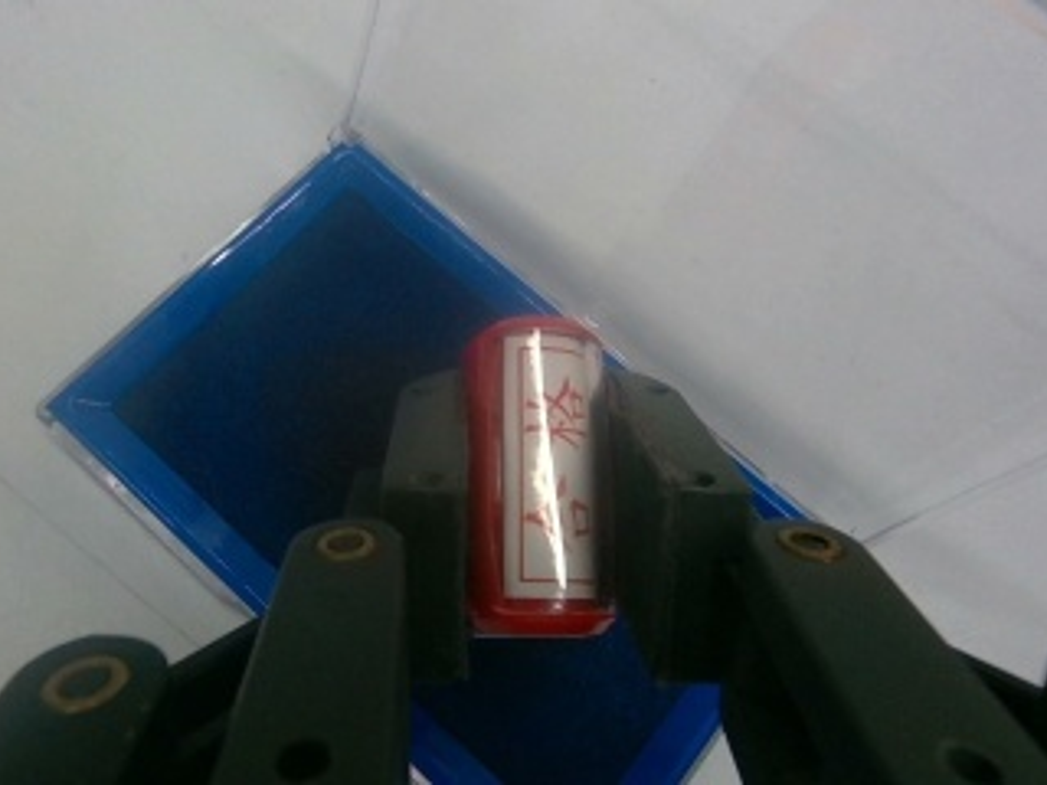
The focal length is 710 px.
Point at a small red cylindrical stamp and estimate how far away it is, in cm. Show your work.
Position in the image: (531, 364)
Endpoints: (534, 318), (543, 635)
Apparent size = sqrt((543 - 534)^2 + (635 - 318)^2) = 317 px
Actual size ≈ 4.2 cm
Distance from the camera = focal length * actual size / apparent size = 710 * 4.2 / 317 = 9.4 cm
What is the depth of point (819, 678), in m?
0.054
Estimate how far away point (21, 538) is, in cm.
14.2
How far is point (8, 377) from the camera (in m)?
0.150
